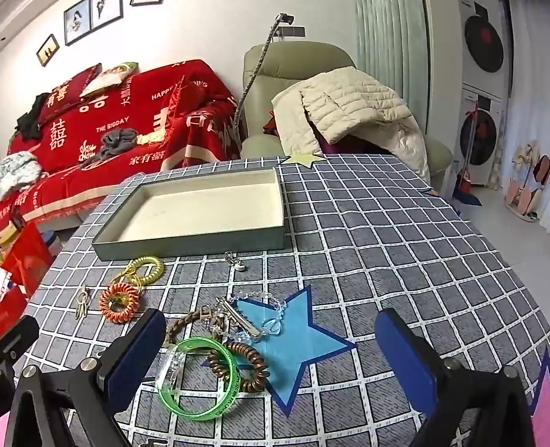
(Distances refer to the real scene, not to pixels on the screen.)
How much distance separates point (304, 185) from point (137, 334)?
428mm

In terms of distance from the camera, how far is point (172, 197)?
469 mm

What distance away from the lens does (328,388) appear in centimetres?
16.5

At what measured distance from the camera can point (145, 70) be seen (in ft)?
4.988

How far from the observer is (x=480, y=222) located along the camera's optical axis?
4.225ft

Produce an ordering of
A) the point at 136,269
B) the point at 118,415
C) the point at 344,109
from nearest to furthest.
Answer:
the point at 118,415 < the point at 136,269 < the point at 344,109

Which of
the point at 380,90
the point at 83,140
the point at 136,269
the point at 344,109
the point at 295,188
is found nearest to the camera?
the point at 136,269

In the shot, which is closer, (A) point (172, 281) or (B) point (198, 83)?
(A) point (172, 281)

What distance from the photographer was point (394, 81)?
1.190m

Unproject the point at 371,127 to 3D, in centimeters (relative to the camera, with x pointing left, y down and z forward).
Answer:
(-34.1, -34.4, 78.8)

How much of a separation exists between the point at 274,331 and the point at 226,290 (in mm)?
76

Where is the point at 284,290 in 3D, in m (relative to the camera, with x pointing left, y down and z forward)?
(-0.011, 0.072, 0.260)

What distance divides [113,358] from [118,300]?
0.233m

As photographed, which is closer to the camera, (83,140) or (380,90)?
(380,90)

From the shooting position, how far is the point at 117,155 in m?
1.201

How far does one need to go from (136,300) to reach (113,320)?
0.038 meters

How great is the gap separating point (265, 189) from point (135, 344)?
0.412 meters

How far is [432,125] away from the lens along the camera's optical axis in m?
1.147

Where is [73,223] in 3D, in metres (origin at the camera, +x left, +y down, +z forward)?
(1.309, -0.026, 1.223)

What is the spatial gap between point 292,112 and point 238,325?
32.24 inches

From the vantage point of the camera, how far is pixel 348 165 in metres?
0.557

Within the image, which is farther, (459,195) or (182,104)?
(459,195)

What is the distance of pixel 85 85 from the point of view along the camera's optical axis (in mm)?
1298
